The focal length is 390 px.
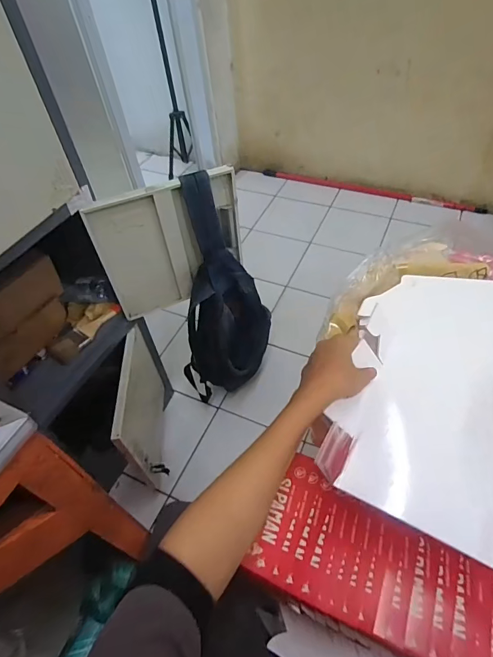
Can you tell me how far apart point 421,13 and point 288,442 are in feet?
5.619

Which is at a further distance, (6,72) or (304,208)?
(304,208)

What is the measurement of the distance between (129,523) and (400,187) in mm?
1826

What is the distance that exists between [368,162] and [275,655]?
1.857 m

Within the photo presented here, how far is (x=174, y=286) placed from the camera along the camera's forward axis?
0.961m

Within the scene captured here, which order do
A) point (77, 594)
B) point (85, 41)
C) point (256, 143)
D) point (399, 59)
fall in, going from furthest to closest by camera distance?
point (256, 143), point (399, 59), point (85, 41), point (77, 594)

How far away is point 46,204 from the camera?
66.4 centimetres

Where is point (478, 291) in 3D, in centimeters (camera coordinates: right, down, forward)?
(35.0, -5.7, 57.5)

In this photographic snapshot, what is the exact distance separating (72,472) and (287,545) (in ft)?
0.941

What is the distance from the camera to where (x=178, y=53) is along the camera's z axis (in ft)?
5.184

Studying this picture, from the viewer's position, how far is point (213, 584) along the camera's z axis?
332mm

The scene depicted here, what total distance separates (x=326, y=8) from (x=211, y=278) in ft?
4.356

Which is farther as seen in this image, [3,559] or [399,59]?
[399,59]

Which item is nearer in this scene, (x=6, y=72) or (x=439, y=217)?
(x=6, y=72)

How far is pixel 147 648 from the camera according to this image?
258 millimetres

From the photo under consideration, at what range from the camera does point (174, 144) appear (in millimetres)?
1959

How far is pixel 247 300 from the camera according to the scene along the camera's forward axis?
1027mm

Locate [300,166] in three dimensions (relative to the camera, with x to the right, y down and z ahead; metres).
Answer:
(0.270, -0.802, 1.900)

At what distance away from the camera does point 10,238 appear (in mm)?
620

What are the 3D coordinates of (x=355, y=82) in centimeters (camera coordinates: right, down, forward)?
(47.0, -105.4, 163.3)

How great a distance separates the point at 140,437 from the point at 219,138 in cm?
141.5

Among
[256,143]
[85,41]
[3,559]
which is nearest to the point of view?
[3,559]

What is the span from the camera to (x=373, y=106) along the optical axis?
1665 mm
